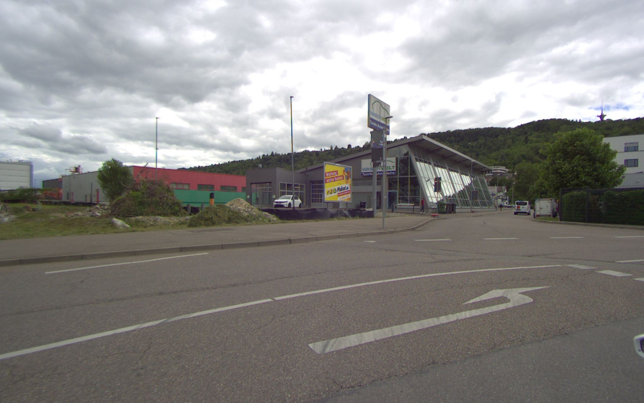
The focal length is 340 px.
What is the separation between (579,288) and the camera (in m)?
5.74

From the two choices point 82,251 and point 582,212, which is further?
point 582,212

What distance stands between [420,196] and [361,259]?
117 feet

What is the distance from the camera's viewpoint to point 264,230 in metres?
11.9

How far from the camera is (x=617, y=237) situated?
12.6m

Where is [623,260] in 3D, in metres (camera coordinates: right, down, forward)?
(7.50, 1.41, 8.39)

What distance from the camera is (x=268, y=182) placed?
182 ft

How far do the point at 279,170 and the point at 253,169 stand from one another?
14.8ft

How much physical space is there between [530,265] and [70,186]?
81.2m

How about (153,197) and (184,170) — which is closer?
(153,197)

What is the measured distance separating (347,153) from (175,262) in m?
43.0

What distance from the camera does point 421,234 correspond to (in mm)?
12780

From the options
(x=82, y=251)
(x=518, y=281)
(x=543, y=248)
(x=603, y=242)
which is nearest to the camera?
(x=518, y=281)

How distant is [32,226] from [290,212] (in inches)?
507

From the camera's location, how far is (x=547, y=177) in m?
34.3

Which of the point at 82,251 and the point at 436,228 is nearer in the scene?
the point at 82,251

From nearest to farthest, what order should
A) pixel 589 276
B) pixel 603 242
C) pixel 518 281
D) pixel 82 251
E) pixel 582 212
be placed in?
1. pixel 518 281
2. pixel 589 276
3. pixel 82 251
4. pixel 603 242
5. pixel 582 212

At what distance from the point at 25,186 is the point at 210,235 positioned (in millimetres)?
81354

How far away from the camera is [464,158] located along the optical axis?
6128 centimetres

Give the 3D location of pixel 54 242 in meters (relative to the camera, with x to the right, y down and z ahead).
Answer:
(-6.96, 1.04, 8.81)

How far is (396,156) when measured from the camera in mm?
44896

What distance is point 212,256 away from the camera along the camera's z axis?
789 cm

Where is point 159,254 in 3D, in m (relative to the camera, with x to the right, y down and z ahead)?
(-3.86, 1.22, 8.07)
